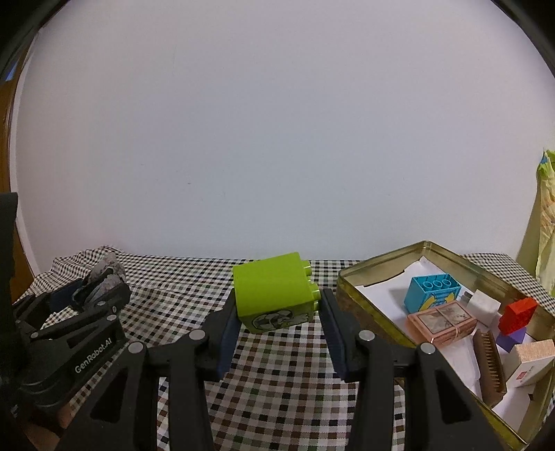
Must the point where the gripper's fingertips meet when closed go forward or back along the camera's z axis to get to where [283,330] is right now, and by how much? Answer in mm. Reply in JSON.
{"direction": "forward", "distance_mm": 85}

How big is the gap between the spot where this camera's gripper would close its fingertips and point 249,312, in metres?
0.035

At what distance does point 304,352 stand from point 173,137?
380 mm

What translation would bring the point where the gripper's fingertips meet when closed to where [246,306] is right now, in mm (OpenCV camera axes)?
(-17, -3, -29)

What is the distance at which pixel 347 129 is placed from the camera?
10.91 inches

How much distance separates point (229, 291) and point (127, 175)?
0.331m

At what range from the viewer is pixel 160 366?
0.204 ft

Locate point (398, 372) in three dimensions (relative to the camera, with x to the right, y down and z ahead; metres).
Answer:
(0.045, 0.052, 0.061)

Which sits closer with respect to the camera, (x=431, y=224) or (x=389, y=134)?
(x=389, y=134)

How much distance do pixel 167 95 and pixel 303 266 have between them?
1.265ft

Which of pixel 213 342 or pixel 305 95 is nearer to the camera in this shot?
pixel 213 342

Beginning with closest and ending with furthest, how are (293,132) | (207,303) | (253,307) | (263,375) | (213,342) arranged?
(213,342), (253,307), (263,375), (207,303), (293,132)

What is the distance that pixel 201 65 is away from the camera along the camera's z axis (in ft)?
0.832

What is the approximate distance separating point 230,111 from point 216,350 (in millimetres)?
329

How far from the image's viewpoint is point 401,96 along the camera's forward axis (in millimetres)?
239

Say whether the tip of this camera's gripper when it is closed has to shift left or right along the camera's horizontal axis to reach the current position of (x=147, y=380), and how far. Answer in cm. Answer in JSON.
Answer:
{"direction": "left", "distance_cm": 4.9}

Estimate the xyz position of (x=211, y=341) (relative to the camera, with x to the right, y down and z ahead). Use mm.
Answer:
(-27, 41, 75)

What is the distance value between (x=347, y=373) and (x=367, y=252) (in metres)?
0.314

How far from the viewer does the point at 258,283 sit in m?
0.106

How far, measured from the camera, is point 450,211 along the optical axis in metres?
0.299

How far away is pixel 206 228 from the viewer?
366 mm

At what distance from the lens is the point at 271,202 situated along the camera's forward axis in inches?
13.28

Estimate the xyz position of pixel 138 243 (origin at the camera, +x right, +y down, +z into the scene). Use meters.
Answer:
(-0.311, 0.012, 0.395)

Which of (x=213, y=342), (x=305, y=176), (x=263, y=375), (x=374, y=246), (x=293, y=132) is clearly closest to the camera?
(x=213, y=342)

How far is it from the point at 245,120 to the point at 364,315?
1.004 feet

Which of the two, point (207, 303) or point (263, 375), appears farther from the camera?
point (207, 303)

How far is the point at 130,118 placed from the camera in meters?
0.302
